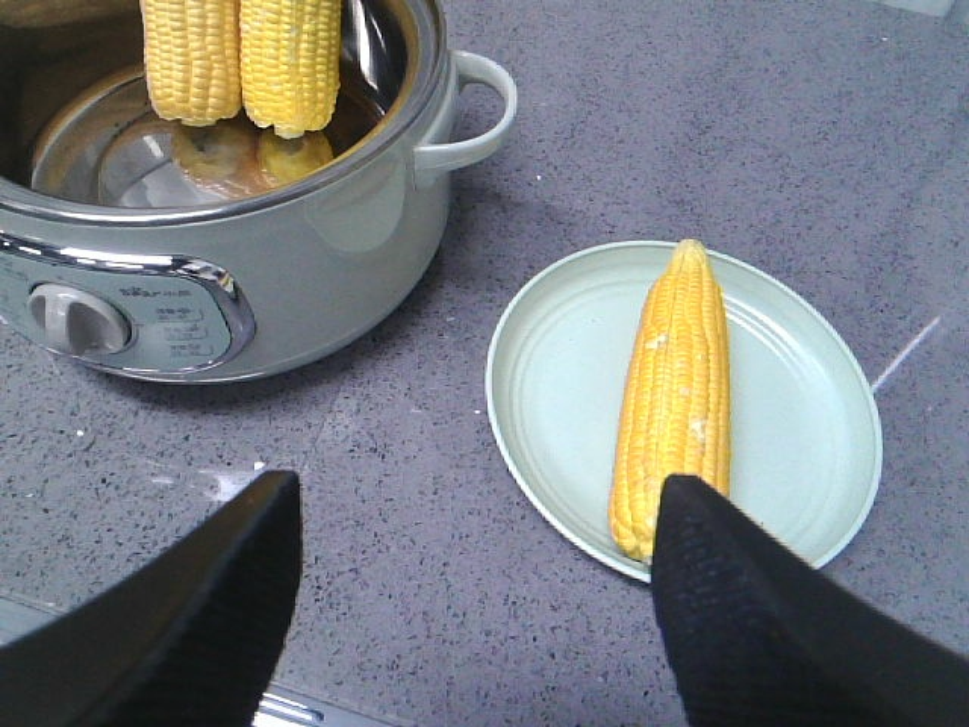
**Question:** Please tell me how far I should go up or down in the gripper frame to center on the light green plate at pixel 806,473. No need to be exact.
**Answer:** Go 5 in down.

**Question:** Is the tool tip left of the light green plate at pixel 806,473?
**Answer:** yes

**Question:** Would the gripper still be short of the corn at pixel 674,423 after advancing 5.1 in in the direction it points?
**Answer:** yes

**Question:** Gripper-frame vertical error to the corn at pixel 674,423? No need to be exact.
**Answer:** Move the gripper 3 in down.

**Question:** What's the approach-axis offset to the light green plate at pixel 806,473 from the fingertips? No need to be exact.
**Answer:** 9 in forward.

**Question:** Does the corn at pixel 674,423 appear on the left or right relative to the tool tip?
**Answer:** I'm going with right.

